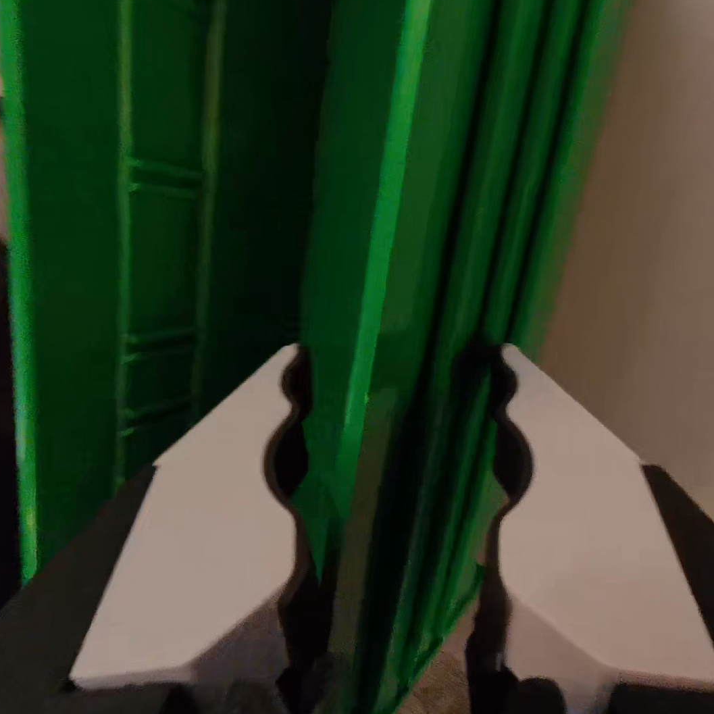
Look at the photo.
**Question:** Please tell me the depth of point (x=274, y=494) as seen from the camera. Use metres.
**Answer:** 0.09 metres, roughly.

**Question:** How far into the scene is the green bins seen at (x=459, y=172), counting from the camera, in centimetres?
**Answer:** Roughly 12 centimetres from the viewpoint.

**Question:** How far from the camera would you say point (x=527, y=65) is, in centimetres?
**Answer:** Roughly 12 centimetres.

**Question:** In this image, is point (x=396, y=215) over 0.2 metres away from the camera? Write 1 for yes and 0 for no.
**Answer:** 0

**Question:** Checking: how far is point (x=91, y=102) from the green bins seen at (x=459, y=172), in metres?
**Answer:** ~0.10 metres

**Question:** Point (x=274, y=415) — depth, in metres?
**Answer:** Maybe 0.10 metres.

